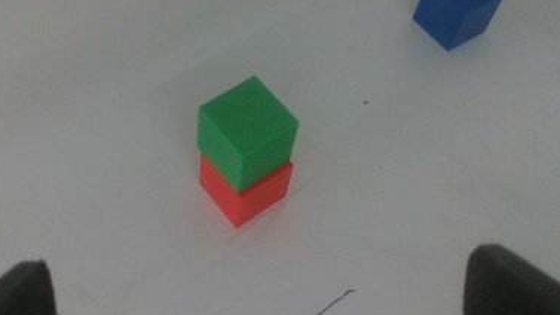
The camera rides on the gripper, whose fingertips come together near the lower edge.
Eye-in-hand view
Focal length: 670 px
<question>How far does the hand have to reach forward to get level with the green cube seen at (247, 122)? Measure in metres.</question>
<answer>0.323 metres</answer>
